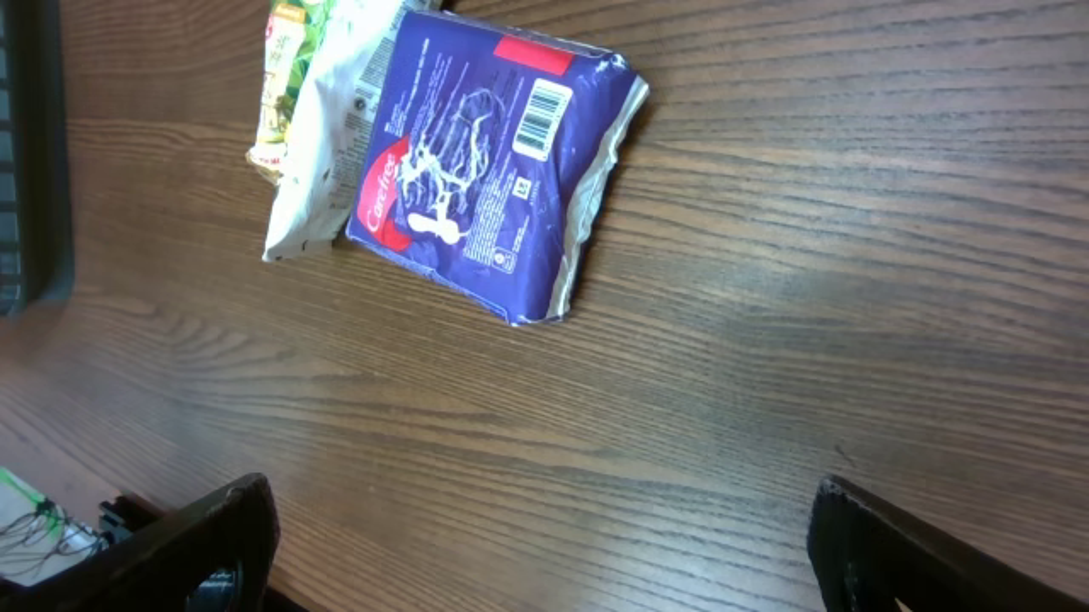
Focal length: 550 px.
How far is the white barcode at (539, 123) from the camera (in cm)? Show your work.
Physical span ≈ 3.2 cm
Opposite edges: (527, 156), (555, 84)
Span in the image = √((555 − 527)² + (156 − 84)²) = 77 px
Depth = focal length × physical span / span in the image = 550 × 3.2 / 77 = 22.9 cm
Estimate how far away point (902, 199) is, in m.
0.230
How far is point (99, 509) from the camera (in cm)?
57.9
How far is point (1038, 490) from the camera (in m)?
0.217
